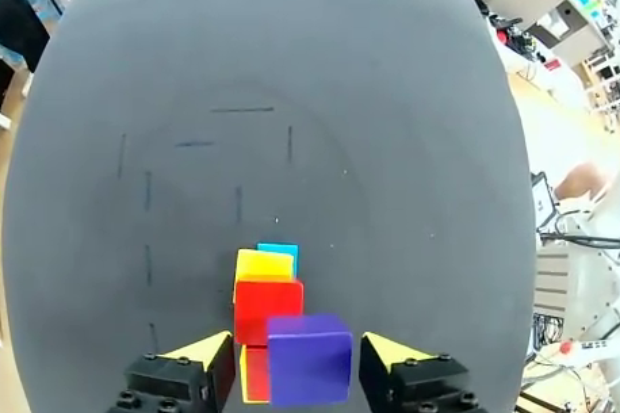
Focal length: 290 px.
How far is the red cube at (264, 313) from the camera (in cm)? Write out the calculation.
Real size ≈ 3.0 cm
Edges: (234, 313), (301, 313)
Apparent size = 301 − 234 = 67 px
Depth = focal length × real size / apparent size = 290 × 3.0 / 67 = 13.0 cm
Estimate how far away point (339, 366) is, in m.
0.096
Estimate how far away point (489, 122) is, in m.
0.290
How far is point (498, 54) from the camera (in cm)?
31.0
